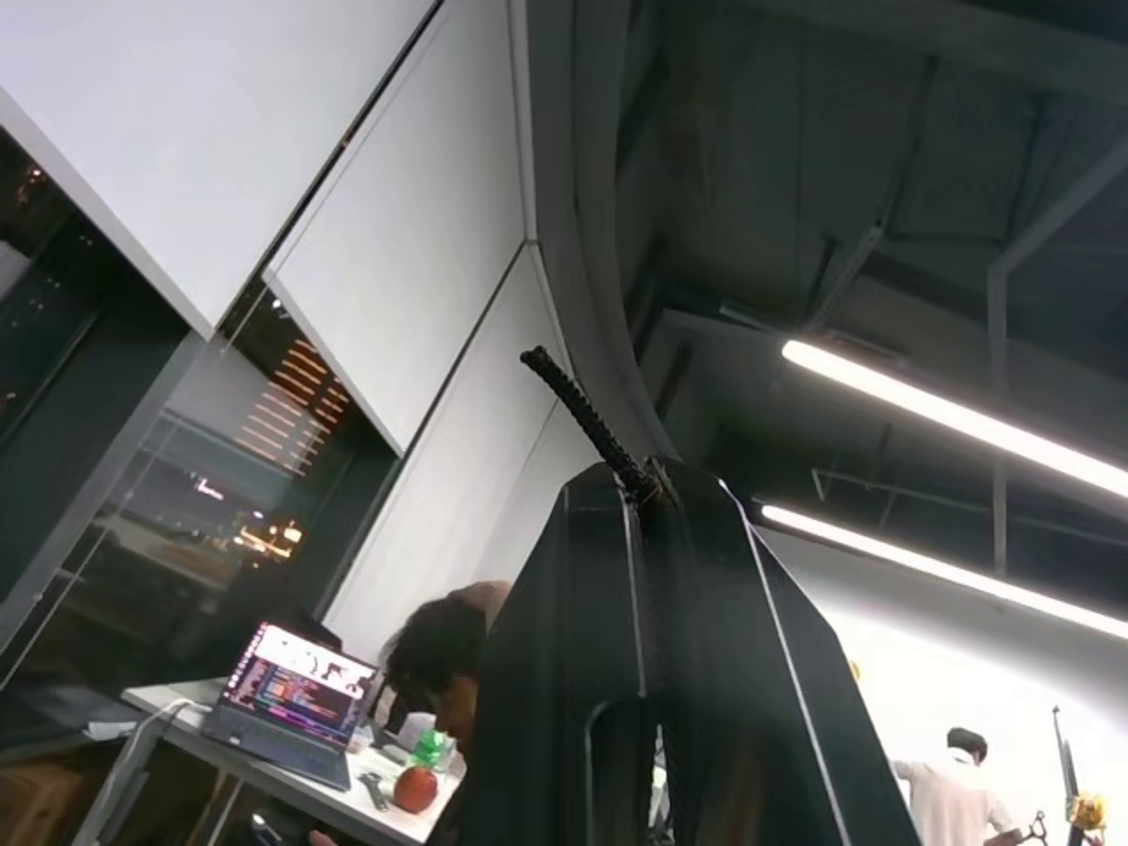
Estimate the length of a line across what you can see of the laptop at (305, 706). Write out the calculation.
Physical size ≈ 27.5 cm
Opposite edges: (231, 676), (353, 727)
Apparent size = sqrt((353 - 231)^2 + (727 - 676)^2) = 132 px
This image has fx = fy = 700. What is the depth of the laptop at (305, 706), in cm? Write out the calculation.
Depth = focal length * physical size / apparent size = 700 * 27.5 / 132 = 145.8 cm
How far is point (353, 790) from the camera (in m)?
1.287
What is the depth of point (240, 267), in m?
1.347
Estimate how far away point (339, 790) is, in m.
1.256
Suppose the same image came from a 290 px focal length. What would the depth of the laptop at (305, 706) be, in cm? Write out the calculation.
Depth = focal length * physical size / apparent size = 290 * 27.5 / 132 = 60.4 cm
